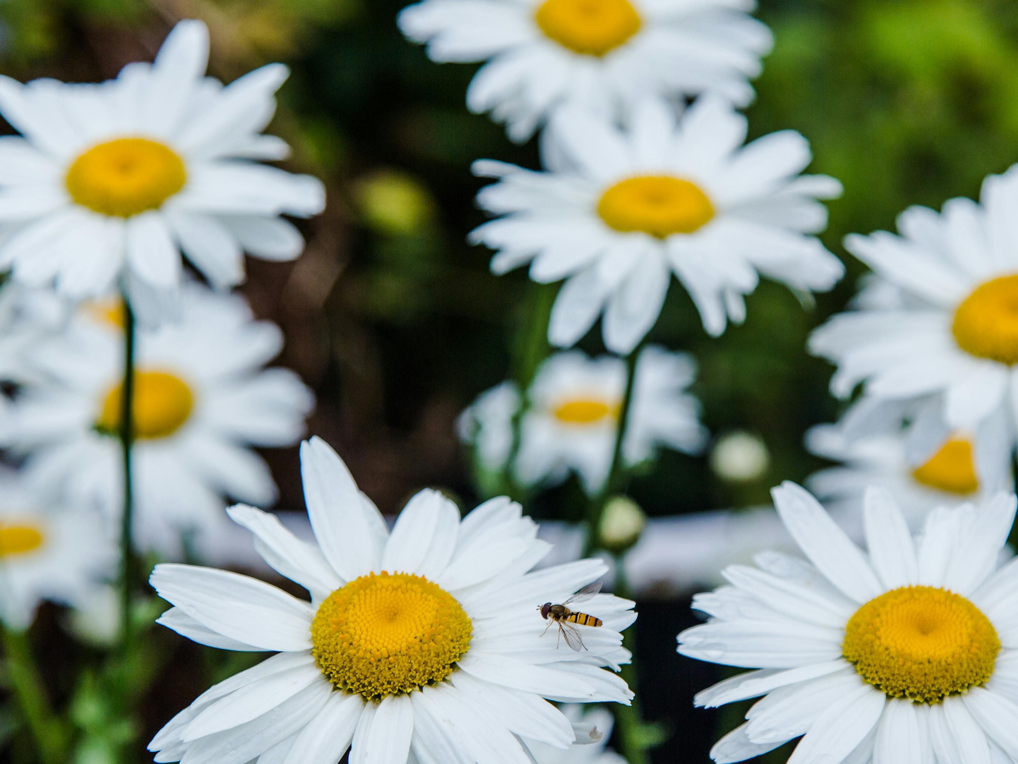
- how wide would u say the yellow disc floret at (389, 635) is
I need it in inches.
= 0.9
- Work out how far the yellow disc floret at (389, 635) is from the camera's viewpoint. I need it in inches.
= 10.3
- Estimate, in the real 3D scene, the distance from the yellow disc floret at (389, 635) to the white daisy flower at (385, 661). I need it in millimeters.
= 4
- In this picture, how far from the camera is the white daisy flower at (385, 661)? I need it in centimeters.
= 26.2
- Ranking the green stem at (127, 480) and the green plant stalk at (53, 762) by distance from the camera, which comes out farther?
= green plant stalk
